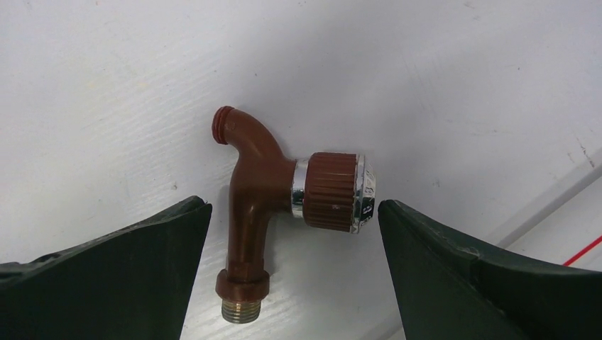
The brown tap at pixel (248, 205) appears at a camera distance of 5.8 in.
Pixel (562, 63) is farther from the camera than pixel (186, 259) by 1.9 in.
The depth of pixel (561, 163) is 6.6 in.
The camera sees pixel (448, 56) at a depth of 6.6 in.
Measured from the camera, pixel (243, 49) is 6.7 in away.
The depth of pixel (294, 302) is 6.8 in.
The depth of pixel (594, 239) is 6.6 in.
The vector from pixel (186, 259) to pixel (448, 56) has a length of 6.6 in.
